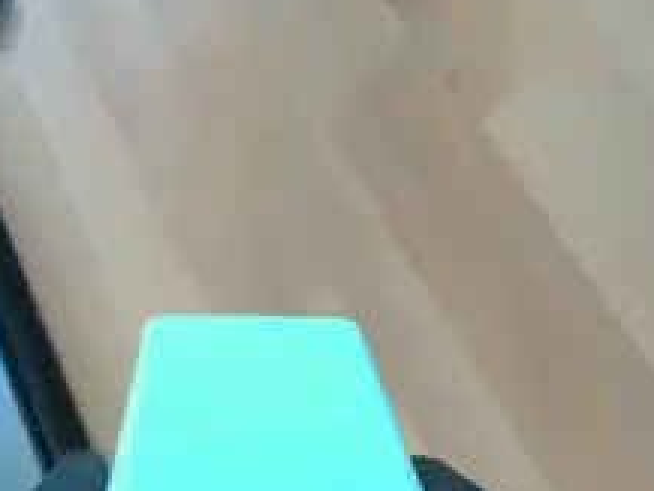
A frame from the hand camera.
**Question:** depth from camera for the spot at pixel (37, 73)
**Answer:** 55.1 centimeters

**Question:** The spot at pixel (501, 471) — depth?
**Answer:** 33.4 centimeters

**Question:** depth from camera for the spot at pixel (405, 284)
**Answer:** 37.1 centimeters

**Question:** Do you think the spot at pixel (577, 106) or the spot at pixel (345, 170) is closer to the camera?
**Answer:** the spot at pixel (577, 106)

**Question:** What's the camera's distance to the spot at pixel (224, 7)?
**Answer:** 45.4 centimeters

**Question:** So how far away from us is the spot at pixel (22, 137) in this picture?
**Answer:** 55.2 centimeters

